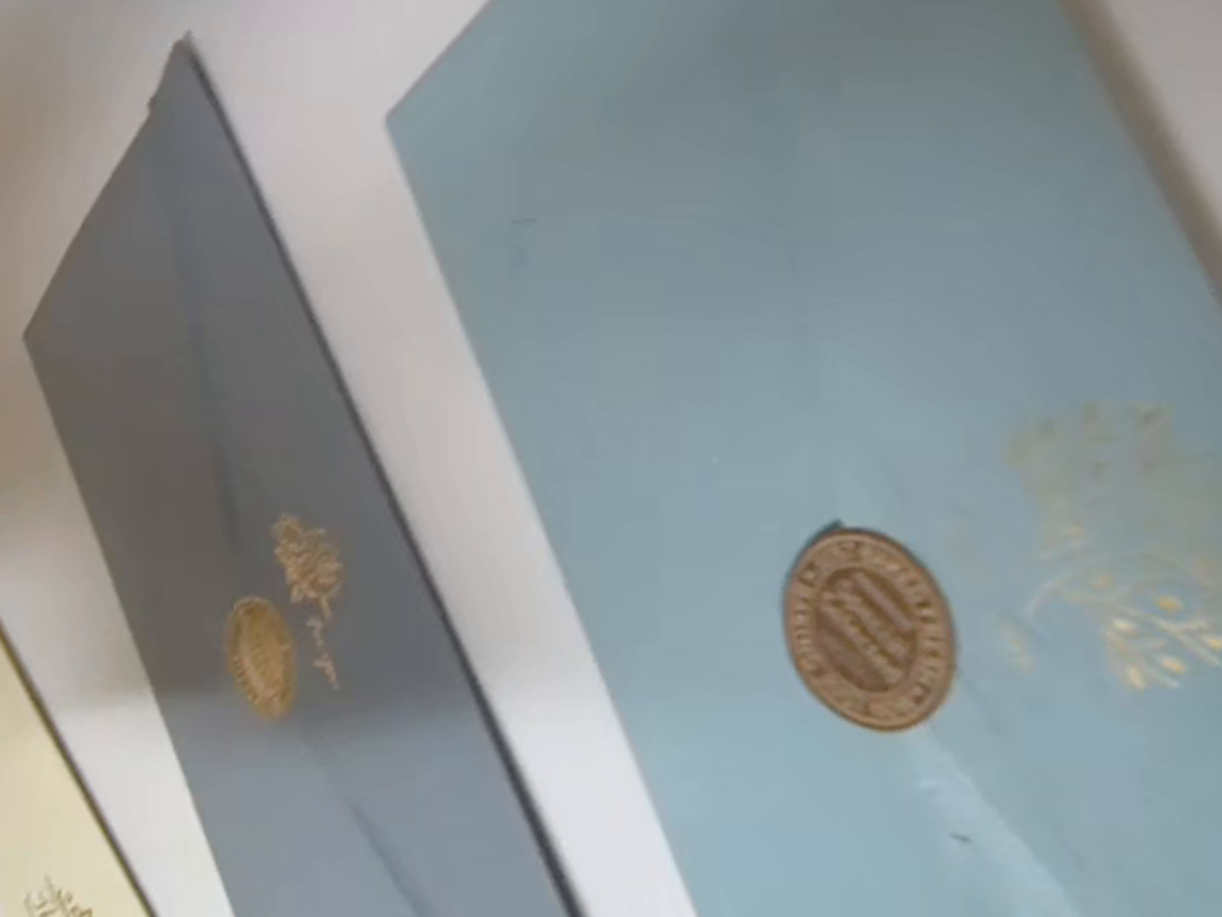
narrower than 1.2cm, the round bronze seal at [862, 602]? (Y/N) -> N
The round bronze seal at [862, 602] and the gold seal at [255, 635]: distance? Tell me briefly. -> Just about 15.0cm.
